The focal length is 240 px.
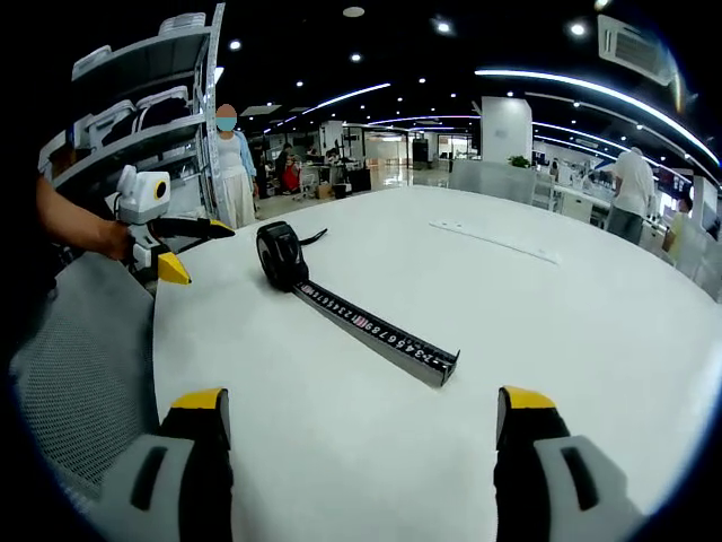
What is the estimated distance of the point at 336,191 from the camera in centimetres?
424.6

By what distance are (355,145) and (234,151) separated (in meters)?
4.547

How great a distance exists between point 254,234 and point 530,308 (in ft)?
2.024

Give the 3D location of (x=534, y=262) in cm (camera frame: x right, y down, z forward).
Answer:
(30.9, -3.0, 35.9)

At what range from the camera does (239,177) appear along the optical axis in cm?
163.5

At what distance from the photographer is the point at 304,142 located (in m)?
5.397

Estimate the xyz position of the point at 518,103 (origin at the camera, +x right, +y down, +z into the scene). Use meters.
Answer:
(3.183, -3.666, 3.178)

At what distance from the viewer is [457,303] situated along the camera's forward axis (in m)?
0.275

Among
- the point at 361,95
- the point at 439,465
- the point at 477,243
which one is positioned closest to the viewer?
the point at 439,465

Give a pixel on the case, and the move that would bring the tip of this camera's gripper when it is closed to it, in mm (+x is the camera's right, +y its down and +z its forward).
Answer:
(280, 256), offset (-116, -90, 172)

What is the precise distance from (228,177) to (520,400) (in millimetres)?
2058

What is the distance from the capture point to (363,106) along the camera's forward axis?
16.572ft

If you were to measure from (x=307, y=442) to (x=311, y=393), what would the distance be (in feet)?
0.148

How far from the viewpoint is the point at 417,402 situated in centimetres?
16.6

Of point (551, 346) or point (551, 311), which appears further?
point (551, 311)

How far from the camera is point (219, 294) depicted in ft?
1.047

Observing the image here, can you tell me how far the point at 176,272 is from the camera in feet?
0.626

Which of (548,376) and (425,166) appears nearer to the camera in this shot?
(548,376)
